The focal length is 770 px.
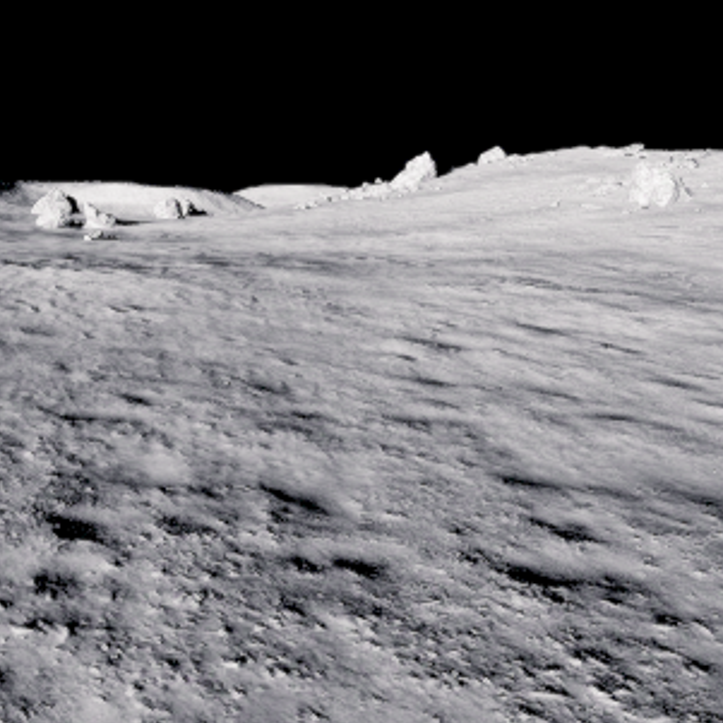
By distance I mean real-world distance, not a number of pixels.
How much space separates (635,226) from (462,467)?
111 feet

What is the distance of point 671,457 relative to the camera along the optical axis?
9287mm

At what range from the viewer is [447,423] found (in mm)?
10046

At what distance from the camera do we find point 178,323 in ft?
53.0

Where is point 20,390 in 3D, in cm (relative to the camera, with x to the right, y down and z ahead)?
(-469, 35, 1038)

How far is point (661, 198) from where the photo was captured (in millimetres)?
43264

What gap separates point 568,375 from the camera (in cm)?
1300

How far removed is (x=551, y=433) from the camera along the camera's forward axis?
9.91 metres

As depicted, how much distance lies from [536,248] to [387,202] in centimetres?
2414

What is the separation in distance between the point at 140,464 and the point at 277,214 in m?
53.6

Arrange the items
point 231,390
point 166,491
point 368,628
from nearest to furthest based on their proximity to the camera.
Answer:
point 368,628, point 166,491, point 231,390

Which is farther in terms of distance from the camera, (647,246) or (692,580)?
(647,246)

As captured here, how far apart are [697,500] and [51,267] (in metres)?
23.0

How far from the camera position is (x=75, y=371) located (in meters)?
11.6

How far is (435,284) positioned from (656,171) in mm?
26462

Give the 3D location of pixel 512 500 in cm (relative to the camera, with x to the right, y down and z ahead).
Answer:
(140, 125, 765)

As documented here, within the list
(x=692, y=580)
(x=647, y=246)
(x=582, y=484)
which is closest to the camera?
(x=692, y=580)

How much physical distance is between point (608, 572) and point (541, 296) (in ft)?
51.7

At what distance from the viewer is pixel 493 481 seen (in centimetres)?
813

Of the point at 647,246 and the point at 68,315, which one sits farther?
the point at 647,246

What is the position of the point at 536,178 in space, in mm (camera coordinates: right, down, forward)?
(12696, -13622, 55909)

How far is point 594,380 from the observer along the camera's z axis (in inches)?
503

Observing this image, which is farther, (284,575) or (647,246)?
(647,246)
